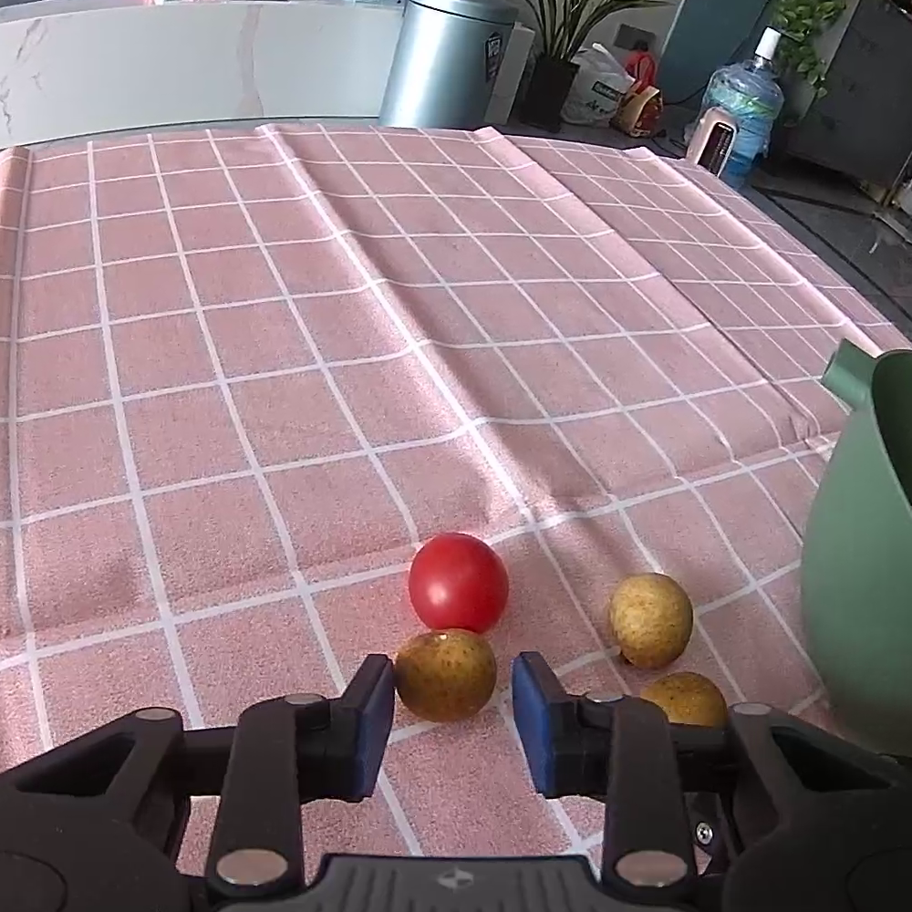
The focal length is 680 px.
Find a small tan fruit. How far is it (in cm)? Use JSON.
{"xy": [442, 670], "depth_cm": 14.8}
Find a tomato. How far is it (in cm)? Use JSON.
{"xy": [458, 575], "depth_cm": 17.7}
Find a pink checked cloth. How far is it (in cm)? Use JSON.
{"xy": [77, 436], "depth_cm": 19.9}
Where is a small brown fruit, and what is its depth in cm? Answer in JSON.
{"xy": [690, 699], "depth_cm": 16.6}
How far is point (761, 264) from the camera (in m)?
0.45
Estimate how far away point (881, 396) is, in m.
0.21
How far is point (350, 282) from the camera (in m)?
0.29
